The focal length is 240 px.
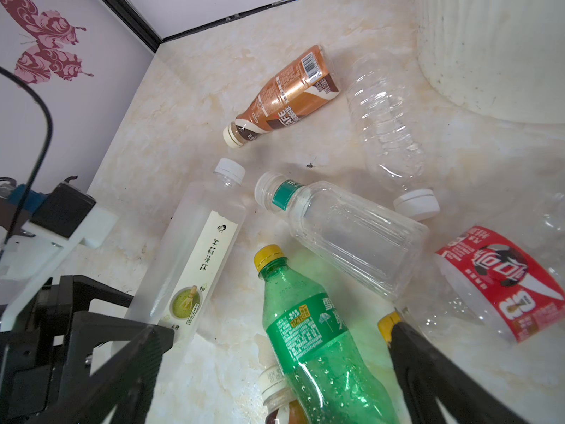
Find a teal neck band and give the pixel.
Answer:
[286,194]

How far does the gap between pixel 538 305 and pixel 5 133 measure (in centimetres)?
79.3

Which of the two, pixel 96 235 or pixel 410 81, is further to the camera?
pixel 410 81

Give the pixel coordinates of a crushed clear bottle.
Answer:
(382,121)

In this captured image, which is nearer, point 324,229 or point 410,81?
point 324,229

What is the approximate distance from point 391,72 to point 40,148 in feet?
2.309

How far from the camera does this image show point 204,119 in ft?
1.355

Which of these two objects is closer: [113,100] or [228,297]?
[228,297]

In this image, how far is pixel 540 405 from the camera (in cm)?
16.1

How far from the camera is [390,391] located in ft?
0.637

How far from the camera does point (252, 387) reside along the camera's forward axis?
0.242m

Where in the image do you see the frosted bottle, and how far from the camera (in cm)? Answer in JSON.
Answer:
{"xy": [184, 257], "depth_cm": 21.0}

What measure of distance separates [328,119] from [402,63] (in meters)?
0.099

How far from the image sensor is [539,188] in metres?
0.191

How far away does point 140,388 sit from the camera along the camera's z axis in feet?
0.273

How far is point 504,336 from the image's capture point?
14.0cm

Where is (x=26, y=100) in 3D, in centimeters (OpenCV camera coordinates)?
(-53.8, -21.9, 47.0)

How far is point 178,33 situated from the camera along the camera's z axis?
0.602 metres

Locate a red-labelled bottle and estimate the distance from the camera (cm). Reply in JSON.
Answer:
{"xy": [503, 283], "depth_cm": 13.7}

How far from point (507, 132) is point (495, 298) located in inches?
6.02

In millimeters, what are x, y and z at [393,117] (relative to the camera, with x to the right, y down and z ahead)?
(119, -96, 256)
